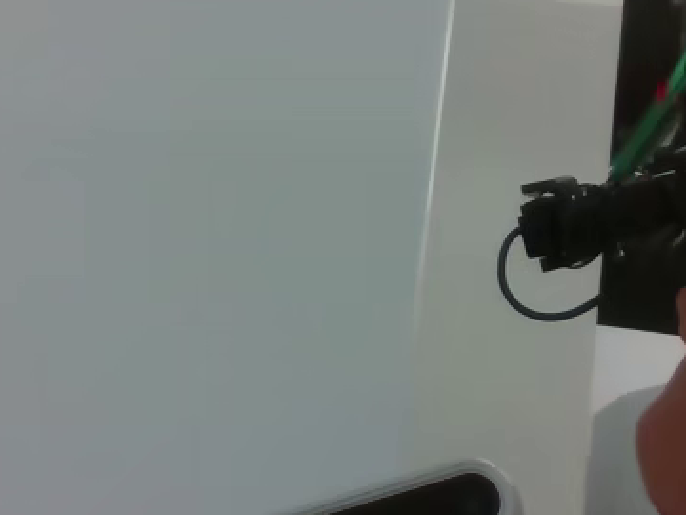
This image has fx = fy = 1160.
depth of pixel <391, 359>	77 cm.
camera-to-pixel <534, 464> distance	188 cm.
lens-to-pixel <540, 472> distance	188 cm.
pixel <214, 39> or pixel <450, 161> nearer camera	Pixel <214, 39>.
distance from camera to pixel <576, 41>	215 cm.
pixel <408, 206> depth value	80 cm.
